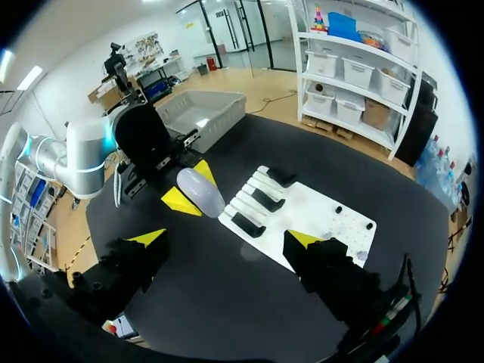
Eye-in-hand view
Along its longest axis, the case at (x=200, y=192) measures 5.5 cm.
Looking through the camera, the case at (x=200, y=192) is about 13.4 cm away.
